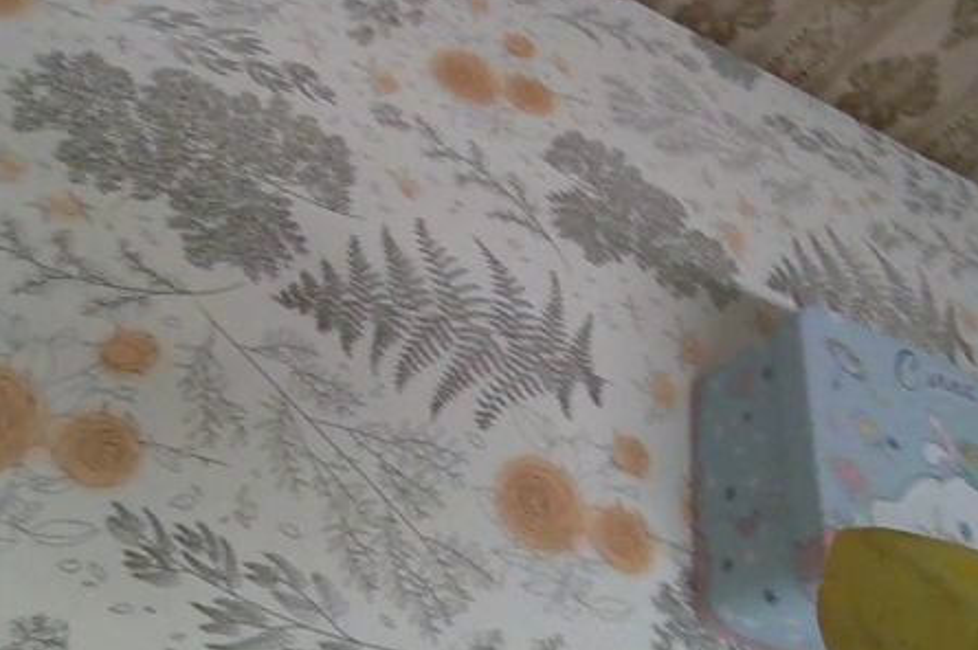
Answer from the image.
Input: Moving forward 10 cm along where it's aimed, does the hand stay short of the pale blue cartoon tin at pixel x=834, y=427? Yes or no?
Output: yes
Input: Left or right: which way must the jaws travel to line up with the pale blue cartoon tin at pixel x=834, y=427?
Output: right
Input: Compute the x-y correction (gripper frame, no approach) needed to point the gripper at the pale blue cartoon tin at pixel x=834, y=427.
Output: right 17.6 cm, down 12.8 cm
